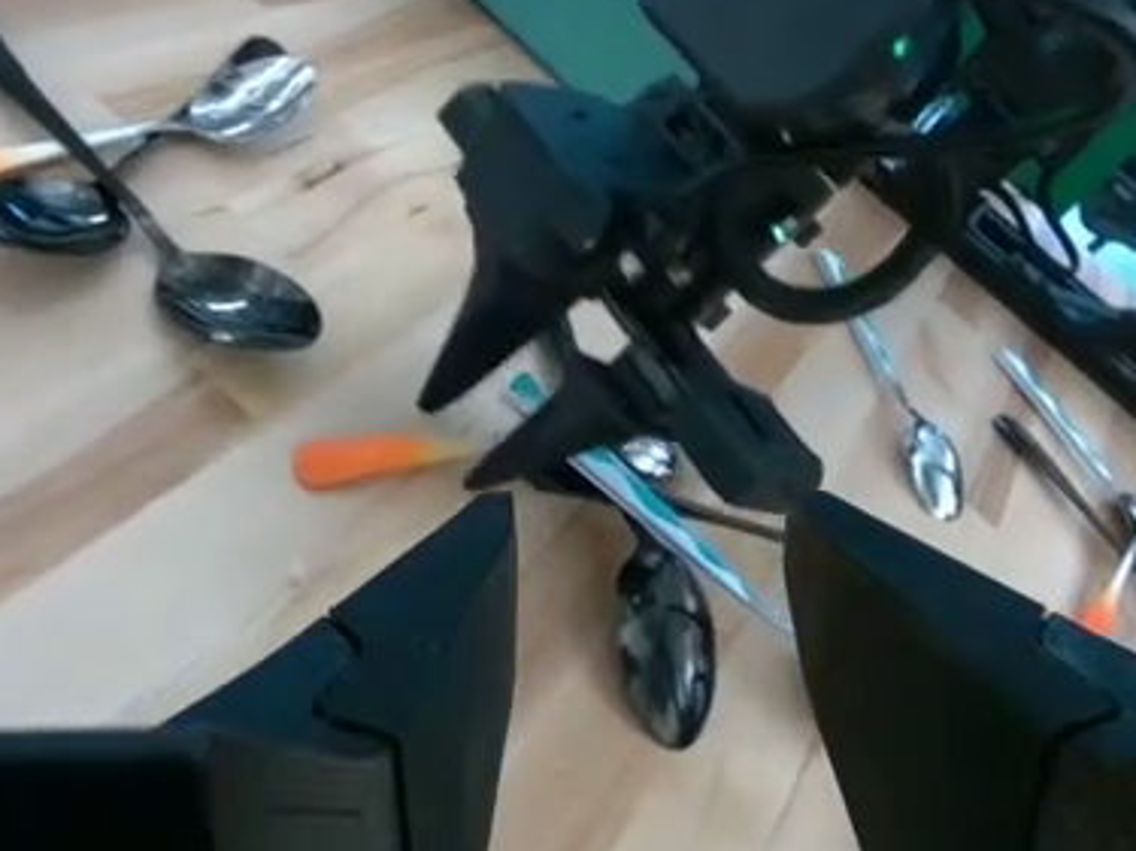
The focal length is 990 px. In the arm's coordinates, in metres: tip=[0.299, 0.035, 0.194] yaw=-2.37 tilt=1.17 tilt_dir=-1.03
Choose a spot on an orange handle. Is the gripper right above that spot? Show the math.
Orange handle: pixel (334, 461)
Going straight down, the gripper lands: below the picture
Gap right in the picture ≈ 0.004 m
Gap up in the picture ≈ 0.144 m
Picture right, in the arm's axes = (cos(yaw), sin(yaw)) = (cos(-2.37), sin(-2.37)) = (-0.717, -0.697)
Picture up, in the arm's axes = (-sin(yaw), cos(yaw)) = (0.697, -0.717)
Move = gap right × picture right + gap up × picture up = 0.004 × (-0.717, -0.697) + 0.144 × (0.697, -0.717) = (0.097, -0.106) m
New position = tip + move = (0.299, 0.035) + (0.097, -0.106) = (0.396, -0.071) m
Distance to move = √(0.097² + (-0.106)²) = 0.144 m
Lined up (within 0.02 m)? 0.144 ≥ 0.02, so no
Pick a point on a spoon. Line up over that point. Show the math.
Spoon: pixel (234, 301)
Going straight down, the gripper lands: below the picture
Gap right in the picture ≈ -0.044 m
Gap up in the picture ≈ 0.182 m
Picture right, in the arm's axes = (cos(yaw), sin(yaw)) = (cos(-2.37), sin(-2.37)) = (-0.717, -0.697)
Picture up, in the arm's axes = (-sin(yaw), cos(yaw)) = (0.697, -0.717)
Move = gap right × picture right + gap up × picture up = -0.044 × (-0.717, -0.697) + 0.182 × (0.697, -0.717) = (0.158, -0.100) m
New position = tip + move = (0.299, 0.035) + (0.158, -0.100) = (0.457, -0.065) m
Distance to move = √(0.158² + (-0.100)²) = 0.187 m
Lined up before moving (within 0.02 m)? 0.187 ≥ 0.02, so no
